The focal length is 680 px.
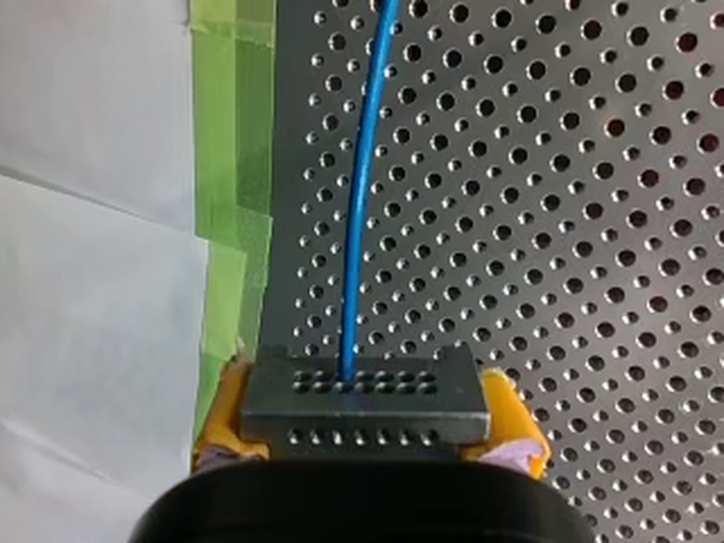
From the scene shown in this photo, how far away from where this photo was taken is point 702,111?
304 millimetres

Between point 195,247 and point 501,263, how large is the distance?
0.19m

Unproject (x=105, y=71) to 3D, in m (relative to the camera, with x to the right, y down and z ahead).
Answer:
(-0.151, -0.118, 0.404)

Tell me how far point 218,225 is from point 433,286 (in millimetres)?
136

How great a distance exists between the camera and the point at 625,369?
0.36 m

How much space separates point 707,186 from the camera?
1.029ft

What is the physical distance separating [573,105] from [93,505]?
48.3 cm

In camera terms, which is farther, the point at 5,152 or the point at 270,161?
the point at 5,152

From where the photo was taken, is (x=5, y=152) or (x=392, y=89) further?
(x=5, y=152)

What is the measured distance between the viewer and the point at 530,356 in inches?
14.66

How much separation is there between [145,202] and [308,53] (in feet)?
0.48

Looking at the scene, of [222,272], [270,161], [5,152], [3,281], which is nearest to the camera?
[270,161]

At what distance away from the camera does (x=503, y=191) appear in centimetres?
34.6

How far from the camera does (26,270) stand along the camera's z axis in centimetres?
49.3

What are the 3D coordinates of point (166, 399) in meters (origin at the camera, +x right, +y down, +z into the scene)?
(-0.140, 0.091, 0.484)

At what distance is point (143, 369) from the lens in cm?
48.3

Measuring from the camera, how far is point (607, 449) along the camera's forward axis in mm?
376
